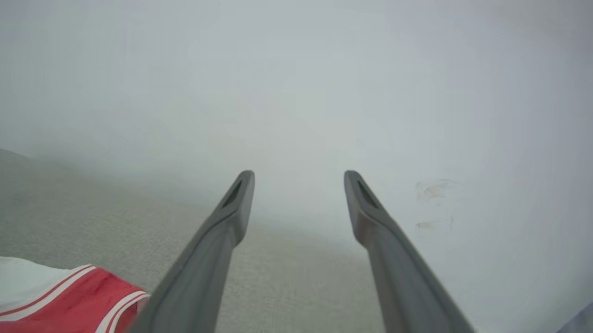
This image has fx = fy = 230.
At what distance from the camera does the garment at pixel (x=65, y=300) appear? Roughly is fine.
0.22 meters
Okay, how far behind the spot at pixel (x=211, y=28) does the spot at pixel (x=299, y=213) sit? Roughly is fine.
0.12 meters
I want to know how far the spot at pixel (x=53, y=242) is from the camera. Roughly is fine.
0.28 meters
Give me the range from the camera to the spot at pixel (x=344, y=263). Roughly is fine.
0.40 meters
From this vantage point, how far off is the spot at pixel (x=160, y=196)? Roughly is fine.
0.64 meters
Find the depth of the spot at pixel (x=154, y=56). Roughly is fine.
0.50 meters
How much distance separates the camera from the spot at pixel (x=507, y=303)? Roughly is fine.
0.58 meters
